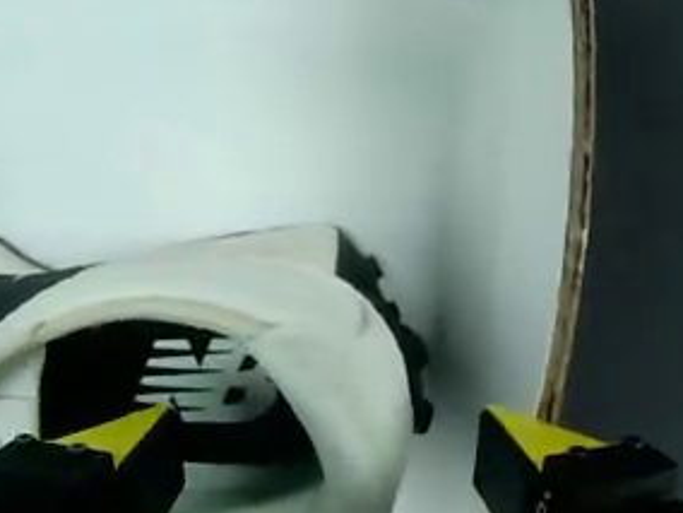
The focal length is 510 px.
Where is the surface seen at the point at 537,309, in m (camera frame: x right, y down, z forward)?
(0.047, 0.013, 0.116)

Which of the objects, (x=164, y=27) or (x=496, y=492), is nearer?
(x=496, y=492)

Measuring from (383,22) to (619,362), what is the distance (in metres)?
0.184

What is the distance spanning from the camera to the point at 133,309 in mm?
117

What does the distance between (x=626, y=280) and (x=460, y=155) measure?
99mm

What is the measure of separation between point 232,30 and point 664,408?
0.270 metres

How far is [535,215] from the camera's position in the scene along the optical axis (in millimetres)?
121

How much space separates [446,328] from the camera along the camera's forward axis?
193 mm

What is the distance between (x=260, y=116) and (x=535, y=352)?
0.136m

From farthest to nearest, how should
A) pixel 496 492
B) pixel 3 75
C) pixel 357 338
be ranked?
pixel 3 75 → pixel 357 338 → pixel 496 492

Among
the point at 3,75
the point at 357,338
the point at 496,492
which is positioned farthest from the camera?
the point at 3,75

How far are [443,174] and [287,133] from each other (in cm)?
6.3

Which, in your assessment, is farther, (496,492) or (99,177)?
(99,177)

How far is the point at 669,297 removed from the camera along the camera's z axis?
0.679 feet

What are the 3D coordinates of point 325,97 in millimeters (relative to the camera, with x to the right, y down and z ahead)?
(-6, -62, 193)

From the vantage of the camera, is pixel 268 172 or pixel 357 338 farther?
pixel 268 172

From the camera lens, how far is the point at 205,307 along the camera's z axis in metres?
0.117

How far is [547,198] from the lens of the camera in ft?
0.373

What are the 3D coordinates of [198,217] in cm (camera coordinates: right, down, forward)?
(-5.7, -1.5, 19.6)

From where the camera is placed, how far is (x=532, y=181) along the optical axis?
123 millimetres

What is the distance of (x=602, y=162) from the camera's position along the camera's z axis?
201mm

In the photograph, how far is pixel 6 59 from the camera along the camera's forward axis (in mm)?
188

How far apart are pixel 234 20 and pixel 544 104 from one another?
134 mm
